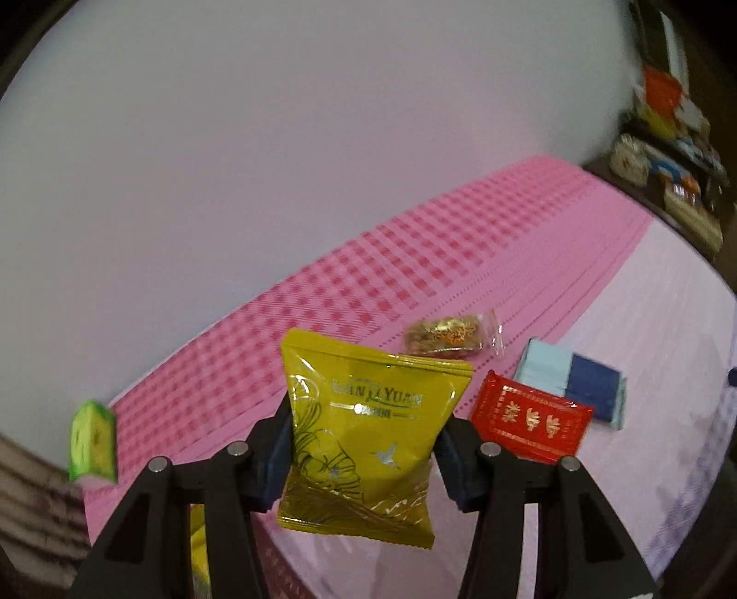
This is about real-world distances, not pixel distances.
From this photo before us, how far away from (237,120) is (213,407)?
1.144ft

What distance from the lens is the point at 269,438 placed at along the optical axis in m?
0.077

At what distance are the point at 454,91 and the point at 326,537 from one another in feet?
1.974

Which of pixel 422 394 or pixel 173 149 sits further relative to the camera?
pixel 173 149

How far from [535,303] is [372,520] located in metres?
0.290

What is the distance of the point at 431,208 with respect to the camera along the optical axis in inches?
17.15

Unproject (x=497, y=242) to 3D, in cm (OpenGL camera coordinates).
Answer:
(18.5, 10.5, -35.1)

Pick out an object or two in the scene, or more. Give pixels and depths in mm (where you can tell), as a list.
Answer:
- cluttered dark shelf [667, 184]
- yellow foil snack packet [365, 437]: 86 mm

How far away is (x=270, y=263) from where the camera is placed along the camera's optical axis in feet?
1.281

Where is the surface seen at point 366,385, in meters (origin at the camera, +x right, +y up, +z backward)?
(0.001, -0.022, -0.092)

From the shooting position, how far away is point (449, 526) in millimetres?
177

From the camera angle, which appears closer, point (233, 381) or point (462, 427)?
point (462, 427)

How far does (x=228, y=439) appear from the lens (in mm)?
276

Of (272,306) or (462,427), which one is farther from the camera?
(272,306)

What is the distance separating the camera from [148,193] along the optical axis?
0.241 m

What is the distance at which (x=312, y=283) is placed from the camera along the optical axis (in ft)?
1.293

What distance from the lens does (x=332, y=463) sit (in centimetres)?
8.5

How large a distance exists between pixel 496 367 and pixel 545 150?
597 mm
